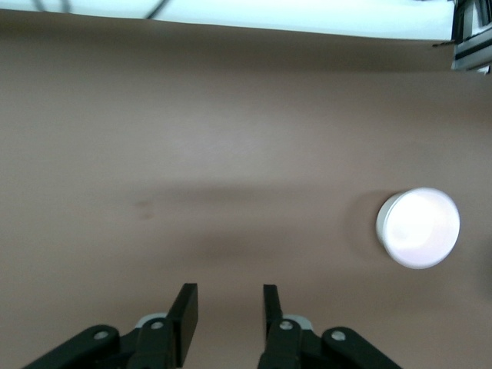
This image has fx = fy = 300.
Do I correct left or right to get aligned with the pink bowl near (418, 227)?
Options: right | left
right
Determine if the end effector, advanced 77 centimetres along its pointing direction, would still be short of the pink bowl.
Options: Yes | No
No
